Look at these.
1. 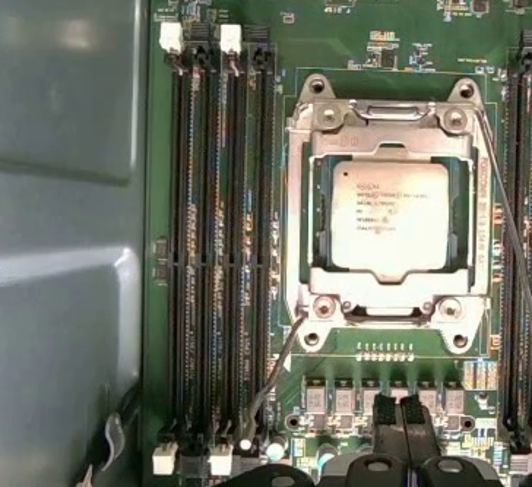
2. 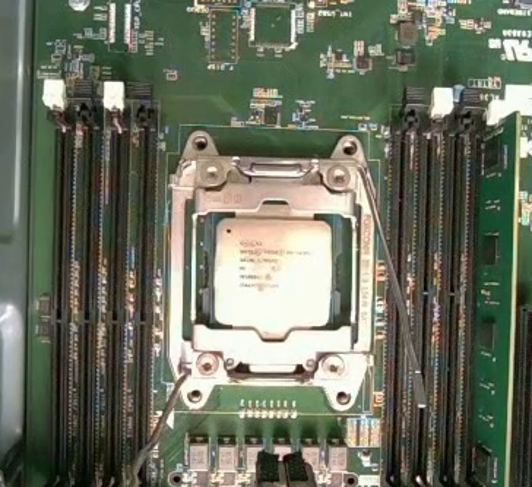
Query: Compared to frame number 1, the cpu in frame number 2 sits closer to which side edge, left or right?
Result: left
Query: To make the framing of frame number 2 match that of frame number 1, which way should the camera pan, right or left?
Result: left
